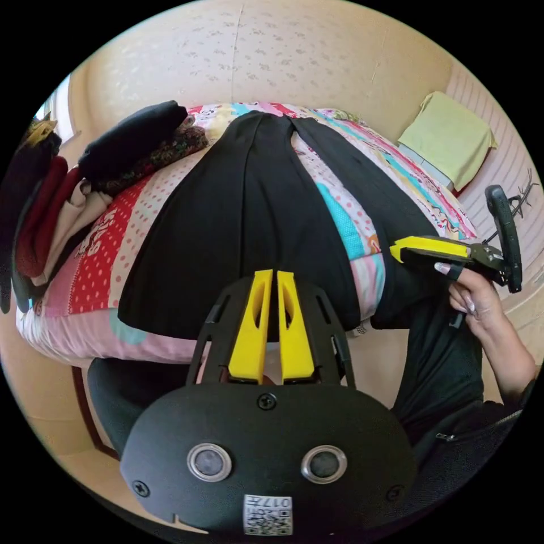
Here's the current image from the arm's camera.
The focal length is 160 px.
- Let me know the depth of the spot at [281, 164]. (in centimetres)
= 30.0
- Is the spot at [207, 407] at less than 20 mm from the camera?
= No.
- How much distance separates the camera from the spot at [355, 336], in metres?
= 0.804
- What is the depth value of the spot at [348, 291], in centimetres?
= 19.4
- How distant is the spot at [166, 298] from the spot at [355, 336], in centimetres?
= 92.4
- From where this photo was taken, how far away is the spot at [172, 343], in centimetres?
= 16.8
